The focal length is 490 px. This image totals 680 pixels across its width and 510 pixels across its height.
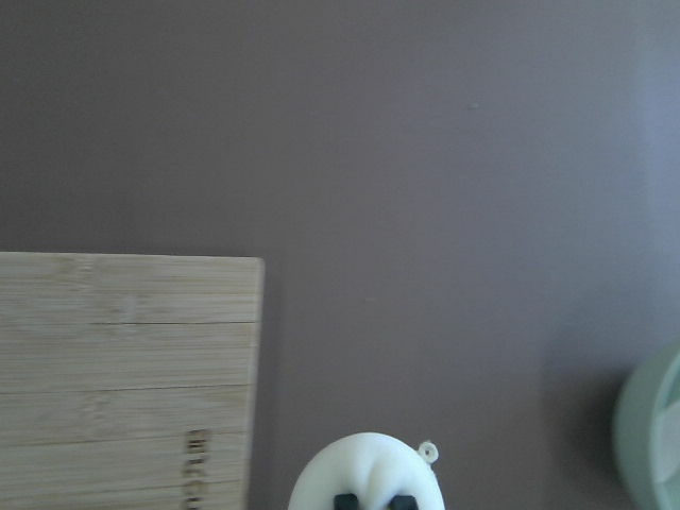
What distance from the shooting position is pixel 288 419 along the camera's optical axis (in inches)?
10.28

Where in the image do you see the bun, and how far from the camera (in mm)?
(366, 476), 168 mm

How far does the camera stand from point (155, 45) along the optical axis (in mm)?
278

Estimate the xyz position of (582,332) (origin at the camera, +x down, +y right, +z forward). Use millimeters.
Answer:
(48, 157, 320)

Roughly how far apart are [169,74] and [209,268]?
115 mm

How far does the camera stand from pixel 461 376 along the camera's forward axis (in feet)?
0.961

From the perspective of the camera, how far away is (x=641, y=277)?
1.113 feet

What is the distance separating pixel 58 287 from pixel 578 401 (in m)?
0.303

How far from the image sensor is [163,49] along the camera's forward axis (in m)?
0.278

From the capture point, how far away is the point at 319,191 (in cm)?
28.8

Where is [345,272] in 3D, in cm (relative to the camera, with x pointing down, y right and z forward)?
(0.8, 0.3, 28.4)

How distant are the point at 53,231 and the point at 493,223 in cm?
25.1

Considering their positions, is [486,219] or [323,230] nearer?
[323,230]

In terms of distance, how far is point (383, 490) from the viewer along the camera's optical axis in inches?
6.46

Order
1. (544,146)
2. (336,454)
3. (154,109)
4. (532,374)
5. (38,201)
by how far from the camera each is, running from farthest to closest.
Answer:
(544,146), (532,374), (154,109), (38,201), (336,454)

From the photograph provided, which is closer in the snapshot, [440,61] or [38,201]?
[38,201]

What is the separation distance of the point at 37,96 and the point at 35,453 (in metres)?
0.177

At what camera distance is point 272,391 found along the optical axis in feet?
0.857
